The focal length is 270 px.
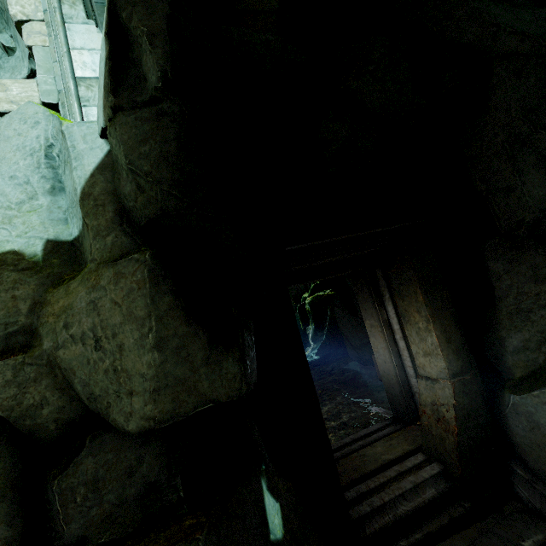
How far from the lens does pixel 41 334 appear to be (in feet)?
8.36

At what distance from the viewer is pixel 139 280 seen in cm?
242

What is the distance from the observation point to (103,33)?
2.56m

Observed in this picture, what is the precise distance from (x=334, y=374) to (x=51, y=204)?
9430 millimetres

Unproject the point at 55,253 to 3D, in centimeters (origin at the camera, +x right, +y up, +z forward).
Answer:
(-234, 21, 294)

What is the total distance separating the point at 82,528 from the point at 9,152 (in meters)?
3.89

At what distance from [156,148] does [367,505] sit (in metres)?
5.02

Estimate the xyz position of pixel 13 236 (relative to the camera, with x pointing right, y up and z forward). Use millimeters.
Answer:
(-2773, 387, 2914)

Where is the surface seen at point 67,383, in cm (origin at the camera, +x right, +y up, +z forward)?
(-186, -100, 248)

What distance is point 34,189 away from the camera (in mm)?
3113

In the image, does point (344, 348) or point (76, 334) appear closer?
point (76, 334)

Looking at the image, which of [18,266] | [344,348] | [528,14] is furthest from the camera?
[344,348]

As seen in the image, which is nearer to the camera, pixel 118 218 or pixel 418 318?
pixel 118 218

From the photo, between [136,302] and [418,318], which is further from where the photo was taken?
[418,318]

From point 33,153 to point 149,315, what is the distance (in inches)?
102

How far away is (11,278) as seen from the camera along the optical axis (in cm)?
270

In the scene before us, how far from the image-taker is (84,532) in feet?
6.92

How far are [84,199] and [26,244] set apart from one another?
2.83 ft

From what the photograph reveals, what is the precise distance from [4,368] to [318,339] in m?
15.6

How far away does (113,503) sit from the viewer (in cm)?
219

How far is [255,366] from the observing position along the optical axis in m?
3.24

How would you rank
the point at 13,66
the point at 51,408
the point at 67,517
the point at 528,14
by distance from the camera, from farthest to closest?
1. the point at 13,66
2. the point at 528,14
3. the point at 51,408
4. the point at 67,517

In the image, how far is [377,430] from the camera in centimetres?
556
